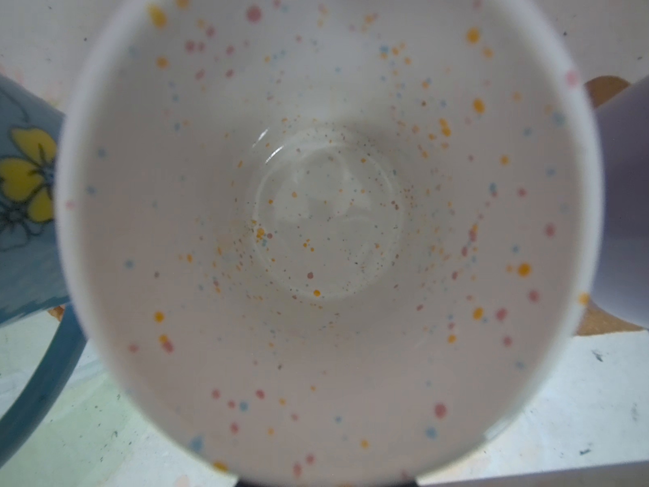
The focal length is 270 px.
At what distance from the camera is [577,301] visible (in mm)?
45

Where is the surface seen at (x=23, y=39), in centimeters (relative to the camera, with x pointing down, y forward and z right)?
(-11.6, 16.3, -18.3)

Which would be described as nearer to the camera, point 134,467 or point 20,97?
point 20,97

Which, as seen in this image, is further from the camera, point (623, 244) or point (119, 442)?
point (119, 442)

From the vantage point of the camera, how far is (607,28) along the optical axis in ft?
0.469

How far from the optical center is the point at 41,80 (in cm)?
16.1

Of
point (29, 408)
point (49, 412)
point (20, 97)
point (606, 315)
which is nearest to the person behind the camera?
point (20, 97)

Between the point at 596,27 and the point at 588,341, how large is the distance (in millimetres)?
156

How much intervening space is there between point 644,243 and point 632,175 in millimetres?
18

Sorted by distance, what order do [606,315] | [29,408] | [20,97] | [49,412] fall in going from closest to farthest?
[20,97], [29,408], [606,315], [49,412]

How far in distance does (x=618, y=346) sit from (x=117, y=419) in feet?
0.869

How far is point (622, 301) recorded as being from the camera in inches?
3.59

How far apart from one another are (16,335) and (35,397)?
91 millimetres

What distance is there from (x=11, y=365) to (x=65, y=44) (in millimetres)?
178

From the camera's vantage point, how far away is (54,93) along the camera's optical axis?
0.161 meters

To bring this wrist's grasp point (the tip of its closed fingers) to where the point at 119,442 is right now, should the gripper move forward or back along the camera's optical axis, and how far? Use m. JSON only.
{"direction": "forward", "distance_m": 0.057}

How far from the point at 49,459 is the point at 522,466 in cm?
25.1

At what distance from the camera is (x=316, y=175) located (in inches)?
5.04

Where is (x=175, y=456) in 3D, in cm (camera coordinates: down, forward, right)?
(10.7, 15.1, -8.0)

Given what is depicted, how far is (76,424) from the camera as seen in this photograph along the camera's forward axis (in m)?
0.155

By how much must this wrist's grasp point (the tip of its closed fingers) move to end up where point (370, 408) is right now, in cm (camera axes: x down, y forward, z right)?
(-1.4, -3.5, 1.0)

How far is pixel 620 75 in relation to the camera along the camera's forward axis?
0.141 meters

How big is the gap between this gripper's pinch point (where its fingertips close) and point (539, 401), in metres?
0.121

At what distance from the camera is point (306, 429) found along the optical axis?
5.7cm

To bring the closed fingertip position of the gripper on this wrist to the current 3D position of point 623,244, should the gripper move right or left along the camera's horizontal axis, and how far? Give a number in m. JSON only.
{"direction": "right", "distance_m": 0.088}

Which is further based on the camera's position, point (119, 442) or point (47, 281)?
point (119, 442)

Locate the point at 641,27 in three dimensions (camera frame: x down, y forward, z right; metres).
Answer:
(-0.108, 0.142, 0.170)
